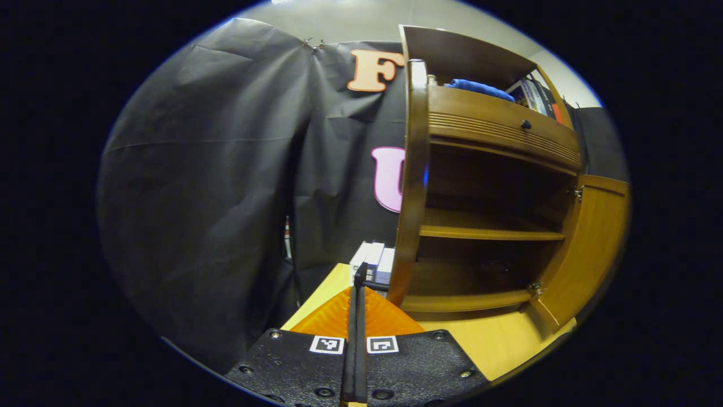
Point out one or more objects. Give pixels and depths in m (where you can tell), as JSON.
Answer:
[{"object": "glossy honey-brown wooden shoe cabinet", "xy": [497, 130], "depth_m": 0.237}, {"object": "deep blue folded cloth", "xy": [480, 86]}, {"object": "small black round knob", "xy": [526, 124]}]

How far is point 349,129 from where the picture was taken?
0.615 metres

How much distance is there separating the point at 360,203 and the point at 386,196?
103 millimetres

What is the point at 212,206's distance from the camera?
352 mm

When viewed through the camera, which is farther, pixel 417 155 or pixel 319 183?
pixel 319 183

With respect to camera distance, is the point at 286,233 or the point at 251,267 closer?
the point at 251,267

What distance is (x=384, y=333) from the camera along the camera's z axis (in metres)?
0.077

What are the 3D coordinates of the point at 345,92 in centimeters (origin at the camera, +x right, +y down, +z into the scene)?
(-6.5, -51.9, 59.5)

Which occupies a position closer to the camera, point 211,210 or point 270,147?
point 211,210

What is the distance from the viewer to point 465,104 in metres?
0.244

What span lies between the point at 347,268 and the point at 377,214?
0.283 m

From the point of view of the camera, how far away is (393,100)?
58.6 centimetres

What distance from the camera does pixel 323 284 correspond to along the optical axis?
59.7cm

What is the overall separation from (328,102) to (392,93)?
257 millimetres

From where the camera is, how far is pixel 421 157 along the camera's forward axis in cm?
21.3

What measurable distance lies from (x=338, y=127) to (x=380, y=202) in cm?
36.1

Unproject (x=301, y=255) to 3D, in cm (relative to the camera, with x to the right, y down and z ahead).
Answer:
(-24.2, 22.3, 66.6)

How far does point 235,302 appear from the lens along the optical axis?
0.404m
